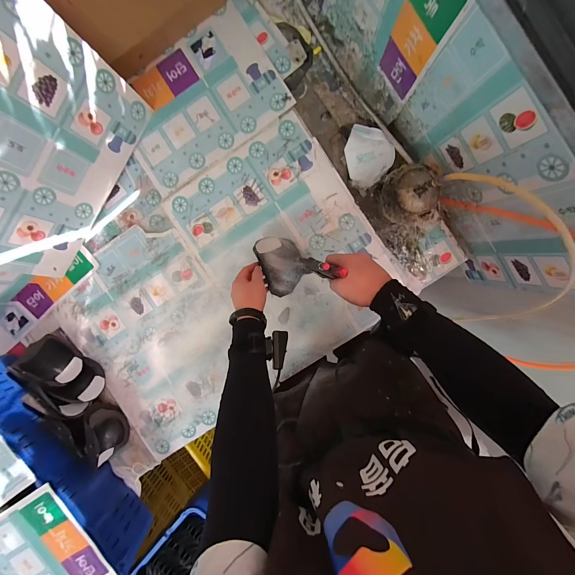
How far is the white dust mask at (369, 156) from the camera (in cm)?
64.2
